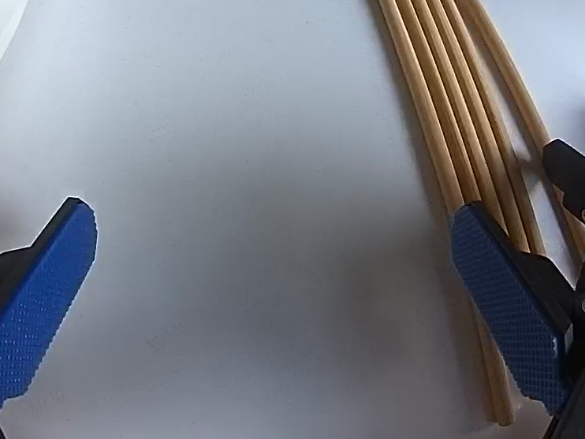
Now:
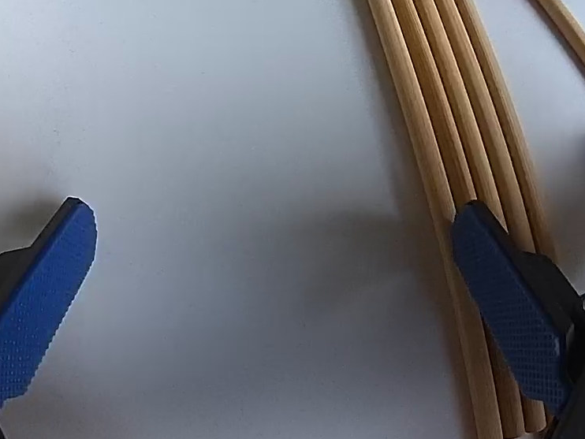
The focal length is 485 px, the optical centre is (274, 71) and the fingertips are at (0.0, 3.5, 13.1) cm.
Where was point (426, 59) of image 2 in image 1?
[437, 85]
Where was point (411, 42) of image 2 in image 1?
[426, 72]
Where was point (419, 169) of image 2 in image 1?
[433, 171]
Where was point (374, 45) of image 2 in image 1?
[397, 76]
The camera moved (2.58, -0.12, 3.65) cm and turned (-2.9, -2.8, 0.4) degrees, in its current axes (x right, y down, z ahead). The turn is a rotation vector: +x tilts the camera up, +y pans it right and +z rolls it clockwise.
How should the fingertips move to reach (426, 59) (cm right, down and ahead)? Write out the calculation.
Match in image 1: (437, 85)
Lens distortion: too large to triangulate
Depth by eye ≈ 13.9 cm
Right of the camera ≈ 4.5 cm
Down from the camera ≈ -0.4 cm
From the fingertips = (right, down, depth) − fingertips = (4.5, -0.4, 13.9) − (0.0, 3.5, 13.1) = (4.5, -3.9, 0.8) cm
Between the fingers? no
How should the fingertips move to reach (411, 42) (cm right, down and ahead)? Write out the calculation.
Match in image 1: (426, 72)
Lens distortion: small
Corrected for the turn = (426, 72) rotated by (2.9, 2.8, -0.4) degrees = (453, 46)
Parallax in x = 453 − 411 = 42 px
Pixels from centre = 453 − 274 = 179 px
Depth = (focal length × move right − pixels from centre × move ahead) ÷ parallax = (485 × 2.58 − 179 × 3.65) ÷ 42 = (1251.3 − 653.35) ÷ 42 = 597.95 ÷ 42 = 14.2 cm
Right of the camera = (x − centre x) × depth ÷ focal length = (411 − 274) × 14.2 ÷ 485 = 4.0 cm
Down from the camera = (y − centre y) × depth ÷ focal length = (42 − 71) × 14.2 ÷ 485 = -0.8 cm
From the fingertips = (right, down, depth) − fingertips = (4.0, -0.8, 14.2) − (0.0, 3.5, 13.1) = (4.0, -4.3, 1.1) cm
Between the fingers? no
